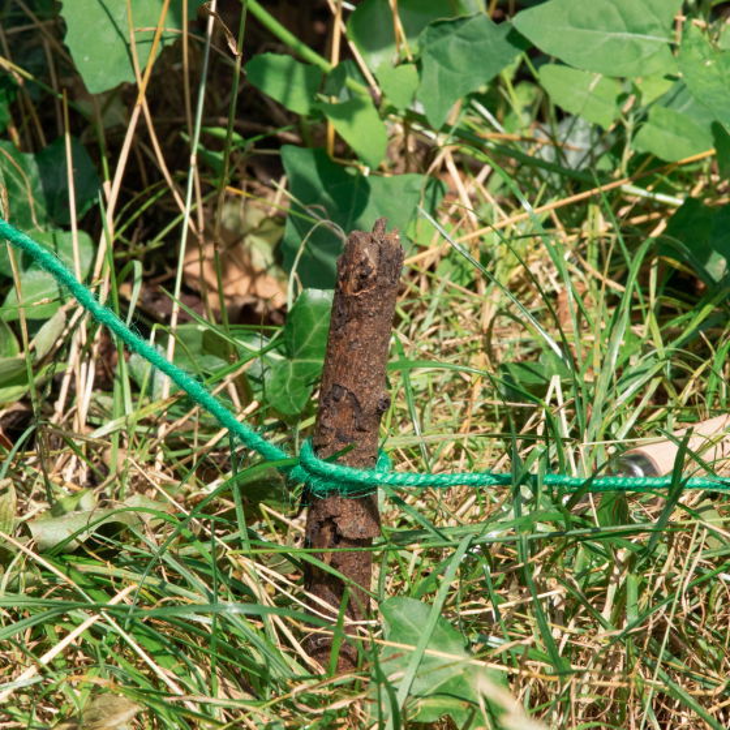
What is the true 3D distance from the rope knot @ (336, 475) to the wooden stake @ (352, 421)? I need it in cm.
approx. 2.3cm
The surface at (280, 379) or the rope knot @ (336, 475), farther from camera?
the surface at (280, 379)
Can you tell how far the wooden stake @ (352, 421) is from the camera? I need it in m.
approx. 0.576m
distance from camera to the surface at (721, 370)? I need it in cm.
approx. 76.5cm
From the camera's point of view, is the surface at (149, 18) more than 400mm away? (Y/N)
Y
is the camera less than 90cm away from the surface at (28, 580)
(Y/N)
Y
